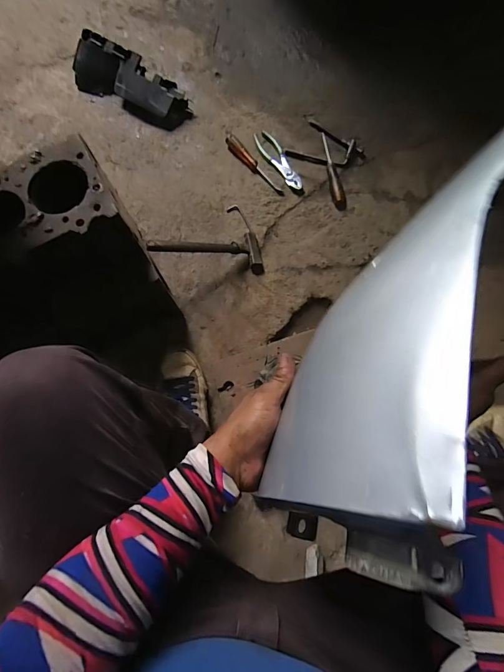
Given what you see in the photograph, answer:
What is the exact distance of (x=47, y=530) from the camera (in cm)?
29.9

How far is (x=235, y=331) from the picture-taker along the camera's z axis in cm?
82.4

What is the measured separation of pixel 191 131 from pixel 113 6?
53.5 centimetres

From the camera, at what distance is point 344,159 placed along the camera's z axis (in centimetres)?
92.5

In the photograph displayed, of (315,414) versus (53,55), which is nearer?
(315,414)

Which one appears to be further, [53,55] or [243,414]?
[53,55]

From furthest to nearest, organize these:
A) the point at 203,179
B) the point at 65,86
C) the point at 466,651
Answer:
the point at 65,86
the point at 203,179
the point at 466,651

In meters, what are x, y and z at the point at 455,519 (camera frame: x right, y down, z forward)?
(0.099, 0.089, 0.177)

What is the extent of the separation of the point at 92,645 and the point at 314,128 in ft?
3.557

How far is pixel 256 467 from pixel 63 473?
164mm

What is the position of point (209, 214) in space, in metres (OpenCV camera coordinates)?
(-0.105, -0.299, 0.899)

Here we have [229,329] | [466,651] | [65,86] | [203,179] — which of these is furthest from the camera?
[65,86]

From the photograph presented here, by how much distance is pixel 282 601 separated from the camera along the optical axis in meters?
0.384

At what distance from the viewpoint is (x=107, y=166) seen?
3.073 feet

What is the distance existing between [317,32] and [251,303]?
86.5 cm

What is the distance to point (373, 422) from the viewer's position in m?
0.240

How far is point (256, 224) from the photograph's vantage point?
88.8 centimetres

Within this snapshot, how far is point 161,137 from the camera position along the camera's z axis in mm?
969

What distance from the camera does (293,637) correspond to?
0.368 m

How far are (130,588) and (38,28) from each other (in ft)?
4.753

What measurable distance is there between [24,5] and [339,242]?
1.207 meters

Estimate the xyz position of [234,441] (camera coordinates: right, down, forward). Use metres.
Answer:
(-0.016, 0.096, 0.331)

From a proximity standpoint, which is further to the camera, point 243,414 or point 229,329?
point 229,329
